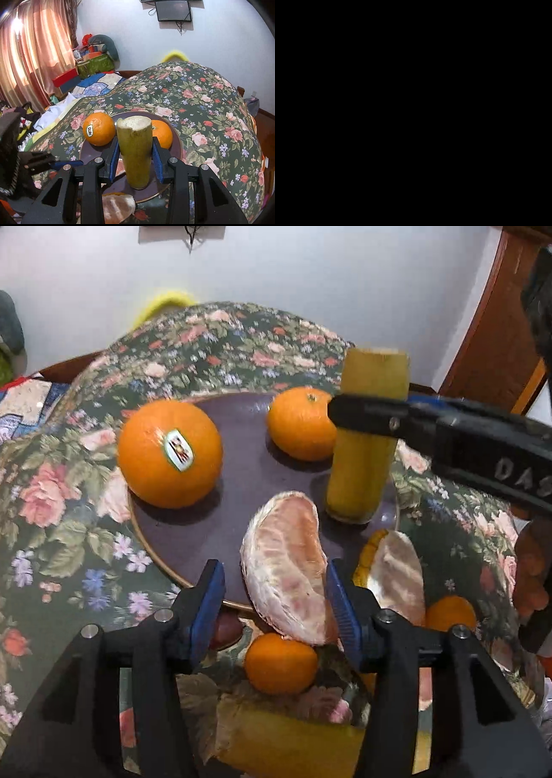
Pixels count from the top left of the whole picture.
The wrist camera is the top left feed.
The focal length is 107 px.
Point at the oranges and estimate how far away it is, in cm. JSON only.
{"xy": [99, 129], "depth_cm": 18.1}
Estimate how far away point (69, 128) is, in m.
0.259
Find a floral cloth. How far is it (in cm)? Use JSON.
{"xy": [197, 103], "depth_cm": 29.8}
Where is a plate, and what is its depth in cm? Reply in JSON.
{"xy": [177, 152], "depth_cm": 16.2}
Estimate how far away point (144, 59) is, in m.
1.363
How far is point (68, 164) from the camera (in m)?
0.065
